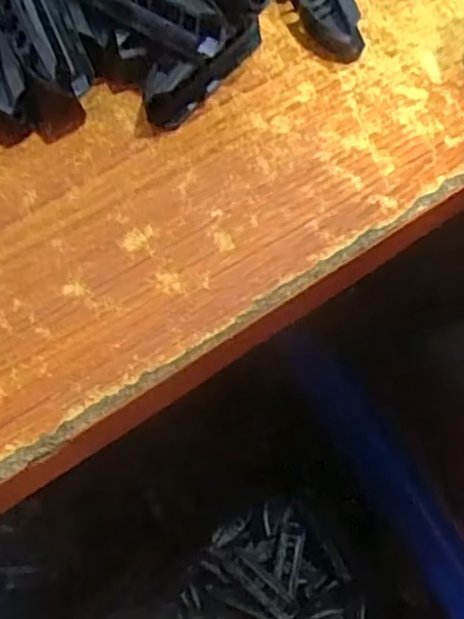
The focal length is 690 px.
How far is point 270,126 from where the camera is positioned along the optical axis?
296 millimetres

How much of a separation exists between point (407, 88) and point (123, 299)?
0.155 m

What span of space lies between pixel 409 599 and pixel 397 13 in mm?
442

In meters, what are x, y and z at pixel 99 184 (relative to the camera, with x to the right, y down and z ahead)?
(-0.053, -0.050, 0.283)

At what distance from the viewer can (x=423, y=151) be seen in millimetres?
288

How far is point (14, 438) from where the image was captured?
0.237m

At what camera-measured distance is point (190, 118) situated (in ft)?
0.968

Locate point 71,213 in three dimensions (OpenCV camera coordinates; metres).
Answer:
(-0.064, -0.038, 0.279)

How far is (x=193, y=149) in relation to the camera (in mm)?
289

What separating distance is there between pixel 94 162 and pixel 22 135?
3.3 centimetres

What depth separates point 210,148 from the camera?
0.949 ft

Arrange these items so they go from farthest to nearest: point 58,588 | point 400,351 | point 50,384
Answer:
point 58,588
point 400,351
point 50,384

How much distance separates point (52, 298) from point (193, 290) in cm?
5.3

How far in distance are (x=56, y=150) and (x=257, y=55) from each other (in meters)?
0.099

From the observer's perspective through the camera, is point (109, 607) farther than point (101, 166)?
Yes

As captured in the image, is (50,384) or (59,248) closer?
(50,384)

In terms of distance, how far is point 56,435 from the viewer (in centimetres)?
23.7

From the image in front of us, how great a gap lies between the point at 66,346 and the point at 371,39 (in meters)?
0.193

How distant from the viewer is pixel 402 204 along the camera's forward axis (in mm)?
276

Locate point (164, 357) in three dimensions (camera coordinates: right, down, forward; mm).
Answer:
(-24, 17, 249)

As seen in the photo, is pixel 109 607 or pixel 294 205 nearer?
pixel 294 205

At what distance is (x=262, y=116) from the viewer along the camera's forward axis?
0.976ft

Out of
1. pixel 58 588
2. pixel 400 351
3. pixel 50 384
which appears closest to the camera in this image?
pixel 50 384
